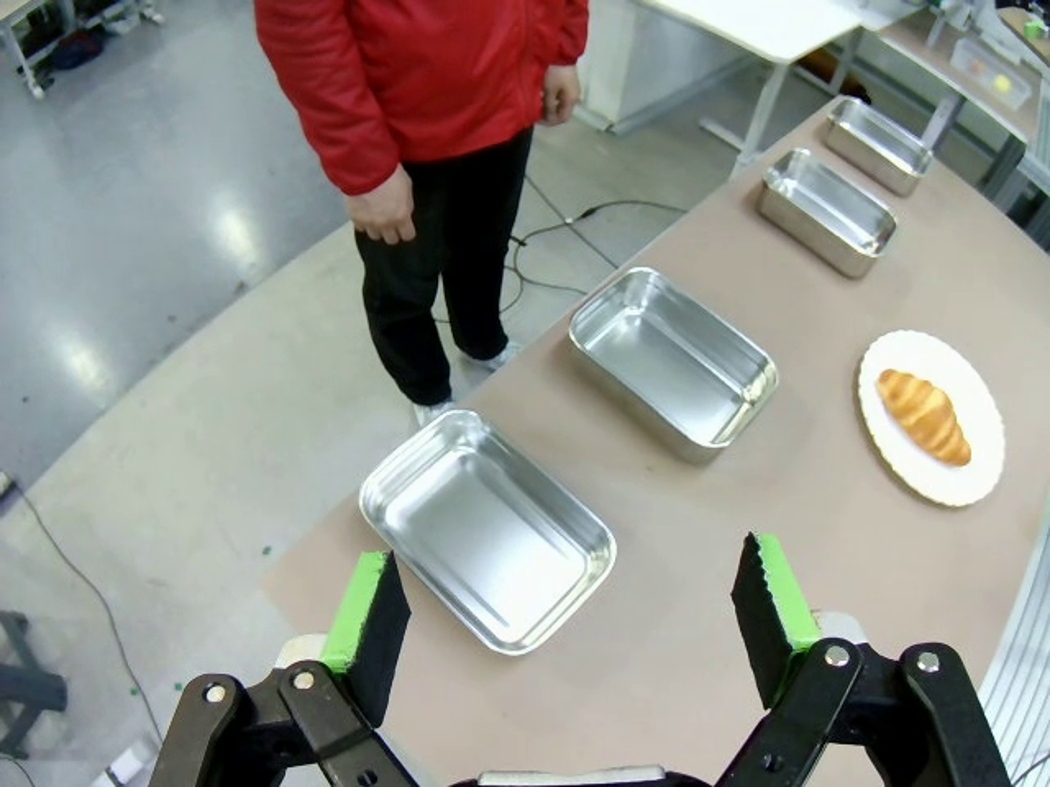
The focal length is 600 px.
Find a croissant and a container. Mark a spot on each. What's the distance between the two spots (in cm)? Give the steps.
Croissant: at (924, 410), depth ≈ 53.2 cm
Container: at (668, 359), depth ≈ 58.9 cm
Gap in the image plane ≈ 28.2 cm
Depth gap = 58.9 - 53.2 = 5.7 cm
Distance = sqrt(gap in the image plane^2 + depth gap^2) = sqrt(28.2^2 + 5.7^2) = 28.8 cm
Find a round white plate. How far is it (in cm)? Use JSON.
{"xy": [906, 351], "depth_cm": 60.4}
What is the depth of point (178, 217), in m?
1.869
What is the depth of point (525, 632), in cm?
45.3
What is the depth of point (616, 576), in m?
0.483
